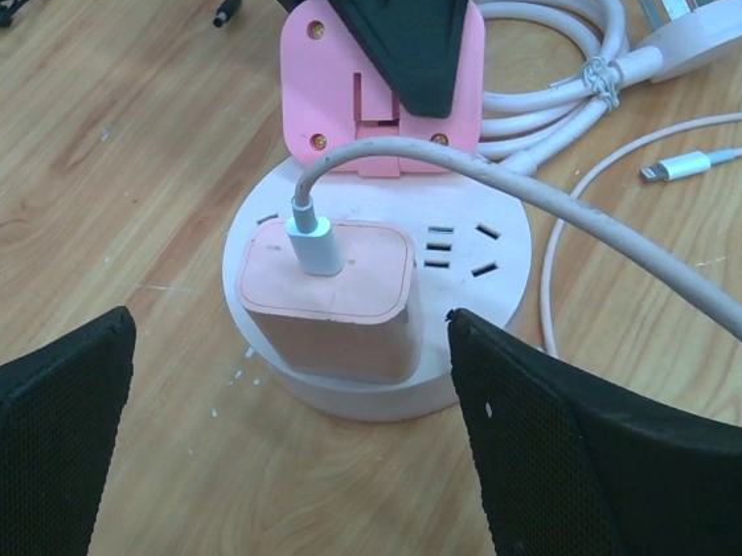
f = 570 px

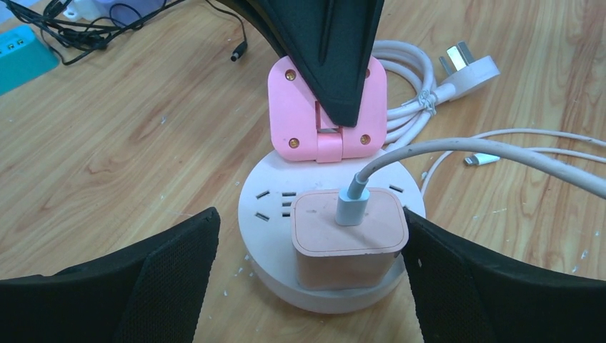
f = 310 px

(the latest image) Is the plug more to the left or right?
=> right
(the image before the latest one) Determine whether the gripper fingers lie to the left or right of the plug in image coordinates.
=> left
